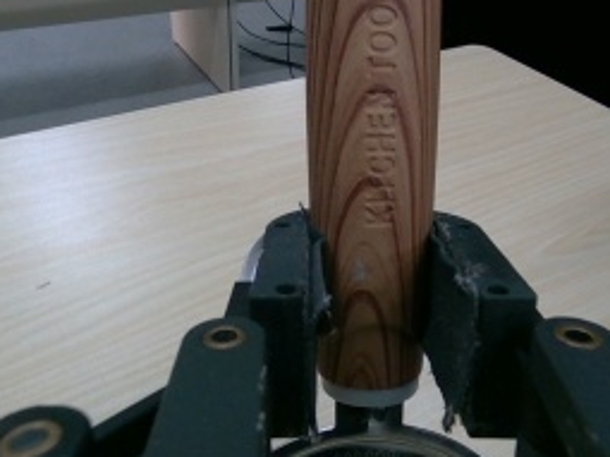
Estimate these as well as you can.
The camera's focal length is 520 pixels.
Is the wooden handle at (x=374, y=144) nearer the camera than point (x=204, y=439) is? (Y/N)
N.
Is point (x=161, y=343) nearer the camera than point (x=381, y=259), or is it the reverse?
Point (x=381, y=259).
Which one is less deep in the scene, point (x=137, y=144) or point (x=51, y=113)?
Point (x=137, y=144).
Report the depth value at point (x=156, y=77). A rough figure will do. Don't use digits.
Two thousand three hundred eighty-nine millimetres.
